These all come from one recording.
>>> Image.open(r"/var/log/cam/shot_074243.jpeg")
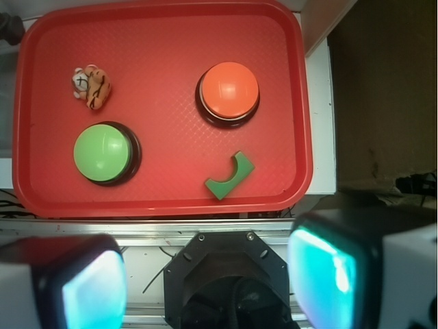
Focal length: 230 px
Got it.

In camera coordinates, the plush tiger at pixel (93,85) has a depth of 281 mm.
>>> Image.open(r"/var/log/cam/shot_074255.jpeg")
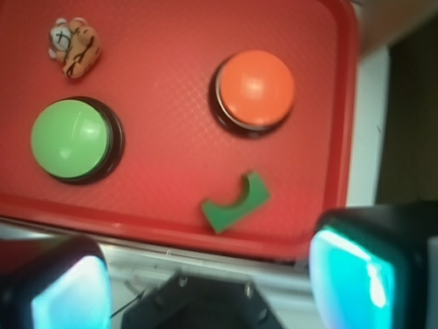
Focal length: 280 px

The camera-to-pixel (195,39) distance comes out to 287 mm.
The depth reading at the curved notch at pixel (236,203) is 279 mm.
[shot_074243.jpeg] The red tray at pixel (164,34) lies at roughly 314 mm from the camera.
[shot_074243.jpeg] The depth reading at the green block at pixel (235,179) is 293 mm.
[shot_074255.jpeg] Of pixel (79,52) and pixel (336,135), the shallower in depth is pixel (79,52).
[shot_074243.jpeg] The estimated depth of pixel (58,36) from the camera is 308 mm.
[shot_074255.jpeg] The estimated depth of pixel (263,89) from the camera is 261 mm.
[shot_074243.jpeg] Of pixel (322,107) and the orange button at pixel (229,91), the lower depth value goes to the orange button at pixel (229,91).
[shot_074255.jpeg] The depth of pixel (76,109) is 242 mm.
